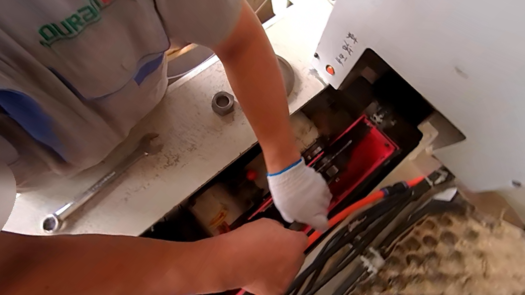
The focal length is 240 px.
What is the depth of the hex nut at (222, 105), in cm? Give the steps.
Edges: (222, 91), (222, 116)
Physical span across the line of sight: about 5.4 cm
Span in the image = 116 - 91 = 25 px
Depth = focal length * physical span / span in the image = 240 * 5.4 / 25 = 51.8 cm
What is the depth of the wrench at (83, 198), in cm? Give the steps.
Edges: (42, 228), (158, 136)
Physical span across the line of sight: about 28.6 cm
Span in the image = sqrt((158 - 42)^2 + (228 - 136)^2) = 148 px
Depth = focal length * physical span / span in the image = 240 * 28.6 / 148 = 46.4 cm
